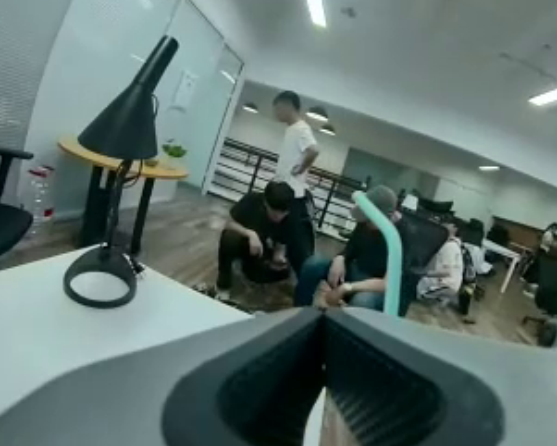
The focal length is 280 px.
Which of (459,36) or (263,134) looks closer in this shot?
(459,36)

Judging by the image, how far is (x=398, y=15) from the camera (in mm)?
2888

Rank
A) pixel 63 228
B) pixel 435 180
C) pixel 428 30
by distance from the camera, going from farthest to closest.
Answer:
pixel 435 180 > pixel 428 30 > pixel 63 228

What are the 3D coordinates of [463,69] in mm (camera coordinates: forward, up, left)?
(3194, 2237, -2762)

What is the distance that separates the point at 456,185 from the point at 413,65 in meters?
2.167

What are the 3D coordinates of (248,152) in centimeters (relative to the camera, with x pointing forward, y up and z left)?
(445.0, 113.1, 49.8)

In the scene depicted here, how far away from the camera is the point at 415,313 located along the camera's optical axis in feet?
8.376

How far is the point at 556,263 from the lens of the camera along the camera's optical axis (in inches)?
105.79

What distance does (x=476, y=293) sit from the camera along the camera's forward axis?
3380 millimetres

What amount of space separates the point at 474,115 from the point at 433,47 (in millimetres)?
1233

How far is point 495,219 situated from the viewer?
4093 millimetres

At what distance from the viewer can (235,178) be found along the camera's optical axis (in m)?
4.550

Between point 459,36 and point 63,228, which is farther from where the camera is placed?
point 459,36

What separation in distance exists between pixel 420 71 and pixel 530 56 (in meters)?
1.644

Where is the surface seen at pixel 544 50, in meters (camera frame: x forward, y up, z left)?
(2.217, 2.136, -3.493)

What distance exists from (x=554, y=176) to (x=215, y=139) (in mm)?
5606

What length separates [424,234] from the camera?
1.708m

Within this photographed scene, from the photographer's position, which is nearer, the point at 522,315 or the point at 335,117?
the point at 522,315

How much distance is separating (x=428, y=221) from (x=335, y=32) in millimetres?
3475

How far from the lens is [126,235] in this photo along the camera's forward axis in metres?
2.371

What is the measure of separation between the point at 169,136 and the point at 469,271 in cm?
378.8

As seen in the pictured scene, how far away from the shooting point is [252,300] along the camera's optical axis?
207.7cm

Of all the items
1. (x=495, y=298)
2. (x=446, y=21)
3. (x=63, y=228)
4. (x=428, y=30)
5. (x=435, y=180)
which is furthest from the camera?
(x=435, y=180)
